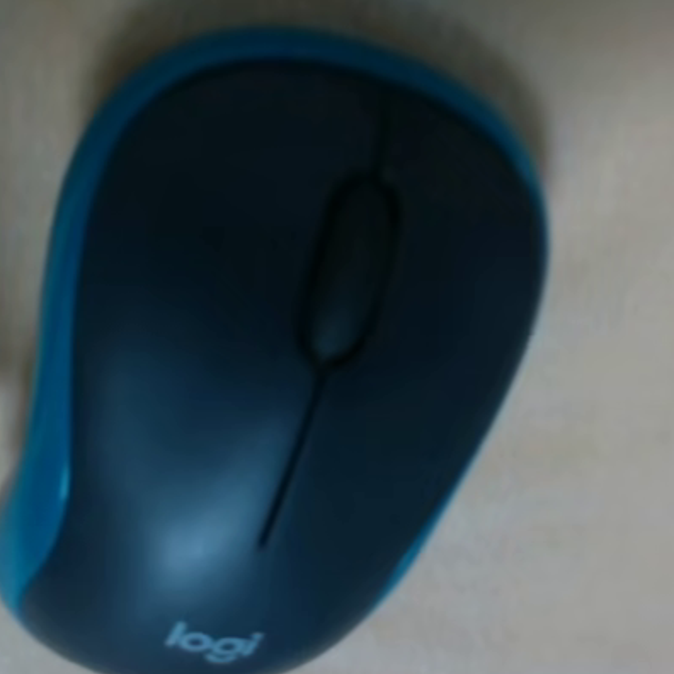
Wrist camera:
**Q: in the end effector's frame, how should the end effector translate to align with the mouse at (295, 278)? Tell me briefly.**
Adjust 0.6 cm to the left and 3.8 cm up.

